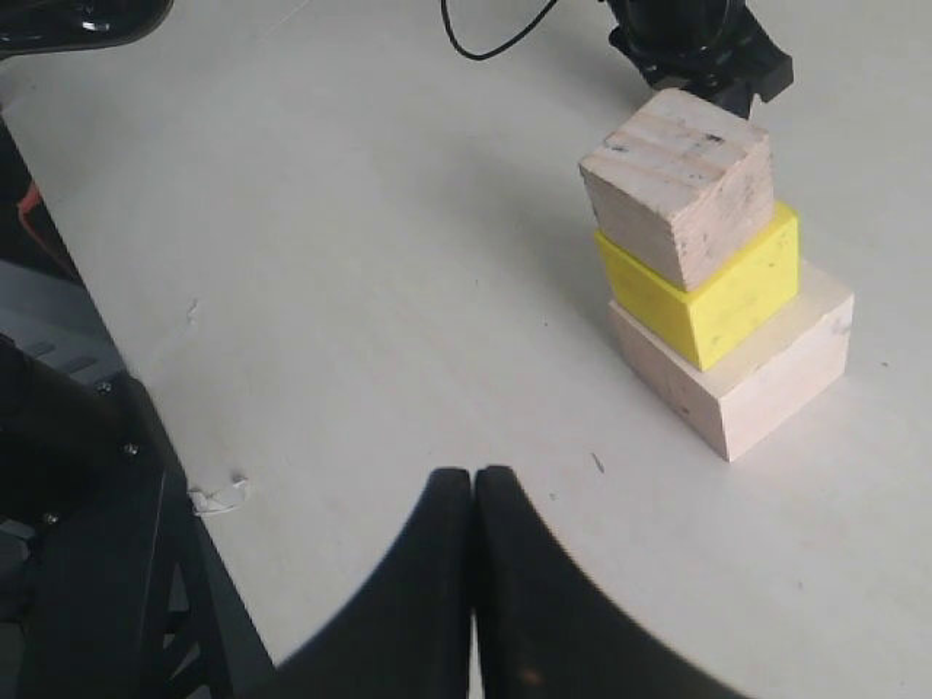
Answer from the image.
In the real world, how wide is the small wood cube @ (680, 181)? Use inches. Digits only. 2.8
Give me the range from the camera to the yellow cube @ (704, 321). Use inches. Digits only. 12.1
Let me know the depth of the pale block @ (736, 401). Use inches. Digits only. 13.4
